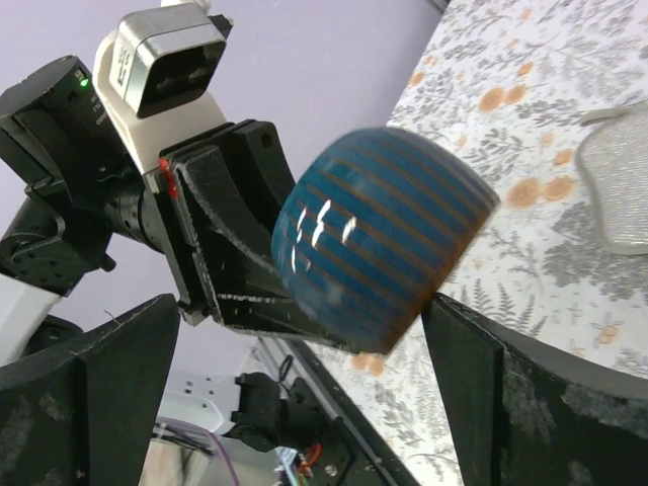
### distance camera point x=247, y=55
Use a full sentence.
The scene depth at point x=247, y=55 is 77.2 centimetres.

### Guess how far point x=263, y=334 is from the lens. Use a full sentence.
The depth of point x=263, y=334 is 23.6 centimetres.

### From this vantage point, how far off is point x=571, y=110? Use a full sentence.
The camera is separated from point x=571, y=110 by 50.7 centimetres.

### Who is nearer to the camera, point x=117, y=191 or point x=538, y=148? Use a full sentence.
Comparing point x=117, y=191 with point x=538, y=148, the nearer to the camera is point x=117, y=191.

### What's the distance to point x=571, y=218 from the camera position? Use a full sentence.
The depth of point x=571, y=218 is 45.3 centimetres.

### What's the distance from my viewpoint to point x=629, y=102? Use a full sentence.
From the lens, point x=629, y=102 is about 45.4 centimetres away.

